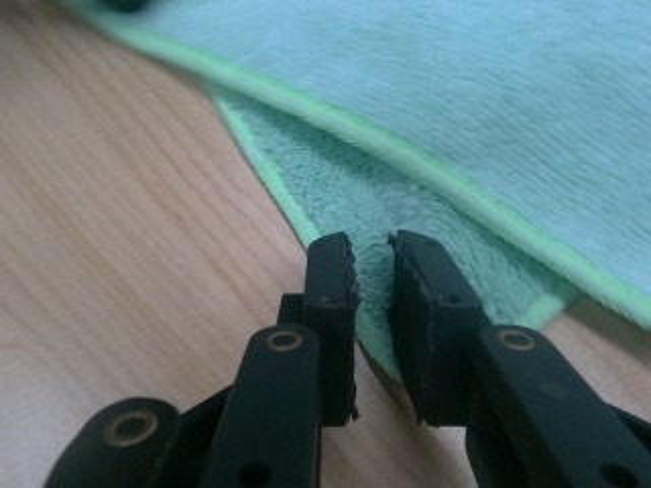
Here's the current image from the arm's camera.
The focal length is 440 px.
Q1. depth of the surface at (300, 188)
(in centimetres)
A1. Around 11.4 centimetres.

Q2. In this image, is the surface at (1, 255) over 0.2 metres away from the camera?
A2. No.

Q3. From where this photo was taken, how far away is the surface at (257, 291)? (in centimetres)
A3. Around 11.6 centimetres.

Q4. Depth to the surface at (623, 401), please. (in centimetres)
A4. Around 10.0 centimetres.

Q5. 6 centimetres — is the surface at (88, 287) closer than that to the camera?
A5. No.

